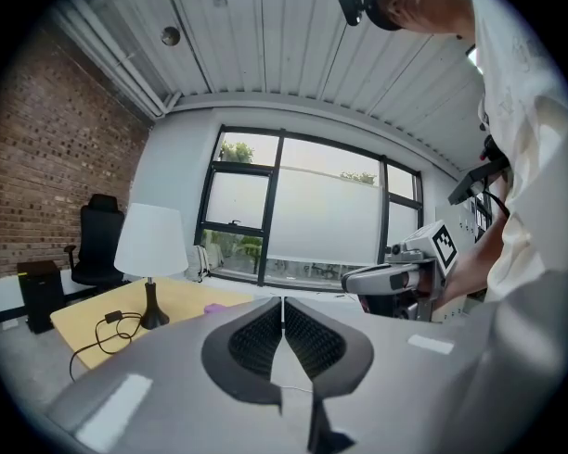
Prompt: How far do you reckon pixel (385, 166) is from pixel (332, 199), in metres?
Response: 1.14

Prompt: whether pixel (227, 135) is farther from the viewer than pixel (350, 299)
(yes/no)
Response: yes

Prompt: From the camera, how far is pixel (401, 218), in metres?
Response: 1.87

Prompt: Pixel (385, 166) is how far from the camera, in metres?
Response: 1.86

